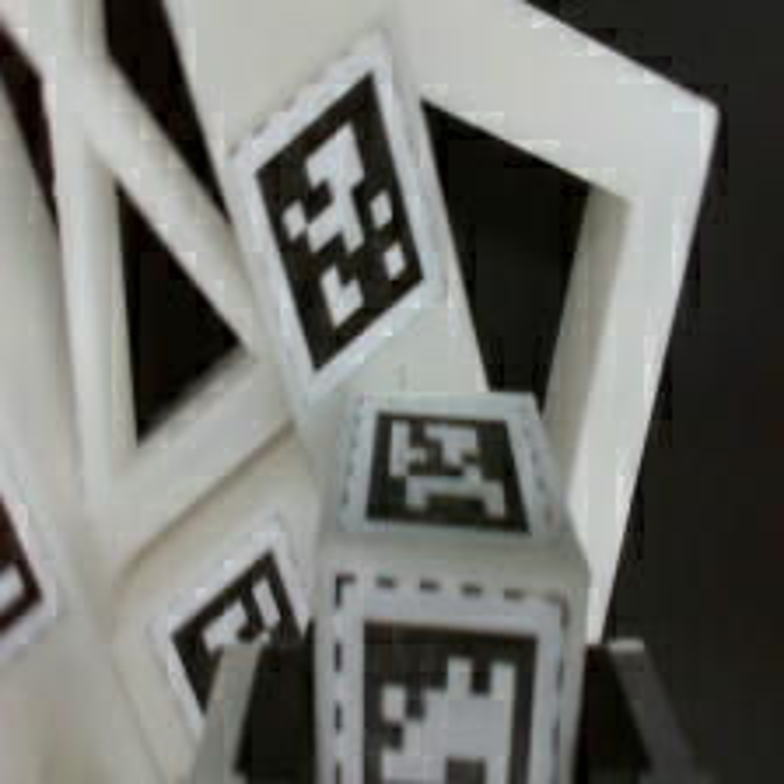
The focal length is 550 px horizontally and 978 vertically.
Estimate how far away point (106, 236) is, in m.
0.098
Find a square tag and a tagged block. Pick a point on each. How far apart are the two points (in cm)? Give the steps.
Square tag: at (344, 243), depth ≈ 8.7 cm
Tagged block: at (453, 575), depth ≈ 6.1 cm
Offset across the image ≈ 2.8 cm
Depth offset = 8.7 − 6.1 = 2.6 cm
Total distance = √(offset across the image² + depth offset²) = √(2.8² + 2.6²) = 3.8 cm
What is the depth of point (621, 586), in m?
0.211
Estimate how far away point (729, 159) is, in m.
0.187
